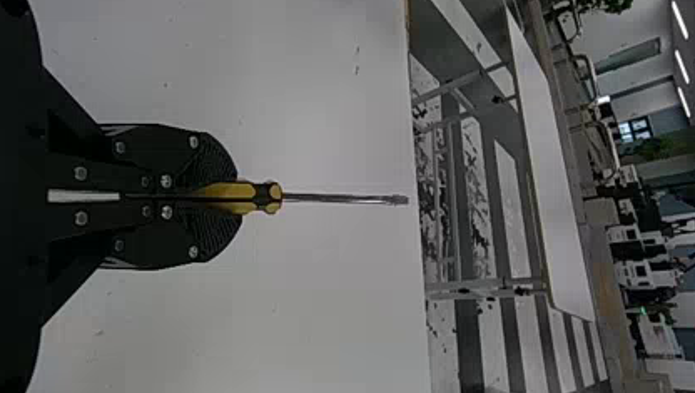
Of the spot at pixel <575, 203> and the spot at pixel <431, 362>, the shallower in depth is the spot at pixel <431, 362>.
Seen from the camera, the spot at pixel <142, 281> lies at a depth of 0.25 meters.
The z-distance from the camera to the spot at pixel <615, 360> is 5.20 meters.
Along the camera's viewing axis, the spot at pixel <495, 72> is 3.97 meters out.
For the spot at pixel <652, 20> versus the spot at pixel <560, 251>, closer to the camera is the spot at pixel <560, 251>.
